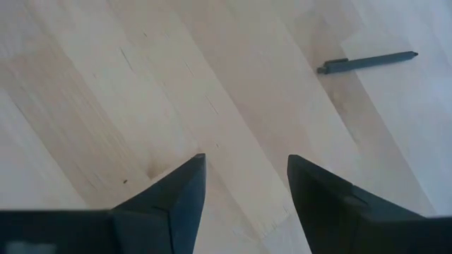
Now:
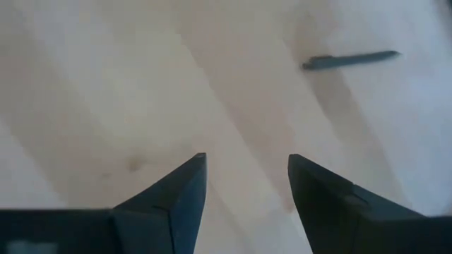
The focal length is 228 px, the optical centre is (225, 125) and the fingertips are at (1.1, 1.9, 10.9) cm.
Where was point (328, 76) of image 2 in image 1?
[343, 79]
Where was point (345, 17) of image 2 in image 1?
[360, 20]
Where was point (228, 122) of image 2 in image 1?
[242, 125]
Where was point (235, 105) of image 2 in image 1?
[249, 109]
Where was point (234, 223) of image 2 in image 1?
[247, 224]
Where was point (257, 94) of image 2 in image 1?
[271, 98]
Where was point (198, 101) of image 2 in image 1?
[213, 105]
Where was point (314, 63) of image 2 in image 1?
[328, 66]
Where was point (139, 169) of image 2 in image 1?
[157, 175]
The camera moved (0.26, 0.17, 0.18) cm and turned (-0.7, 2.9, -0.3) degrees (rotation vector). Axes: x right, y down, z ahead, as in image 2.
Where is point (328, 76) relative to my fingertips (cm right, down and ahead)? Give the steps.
Same point in image 1: (343, 79)
Lens distortion: small
Corrected for the turn = (343, 79) rotated by (0.7, -2.9, 0.3) degrees = (329, 78)
Shift in y = 78 − 76 = 2 px, too small to triangulate
Depth ≈ 24.2 cm
Right of the camera = (x − centre x) × depth / focal length = (328 − 225) × 24.2 / 228 = 10.9 cm
Down from the camera = (y − centre y) × depth / focal length = (76 − 125) × 24.2 / 228 = -5.2 cm
Offset = (right, down, depth) − fingertips = (10.9, -5.2, 24.2) − (1.1, 1.9, 10.9) = (9.8, -7.1, 13.3) cm
Between the fingers? no
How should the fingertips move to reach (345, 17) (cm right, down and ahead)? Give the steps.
Same point in image 1: (360, 20)
Lens distortion: small
Corrected for the turn = (360, 20) rotated by (0.7, -2.9, 0.3) degrees = (346, 20)
Shift in y = 20 − 17 = 3 px, too small to triangulate
Depth ≈ 25.8 cm
Right of the camera = (x − centre x) × depth / focal length = (345 − 225) × 25.8 / 228 = 13.6 cm
Down from the camera = (y − centre y) × depth / focal length = (17 − 125) × 25.8 / 228 = -12.2 cm
Offset = (right, down, depth) − fingertips = (13.6, -12.2, 25.8) − (1.1, 1.9, 10.9) = (12.5, -14.1, 14.9) cm
Between the fingers? no
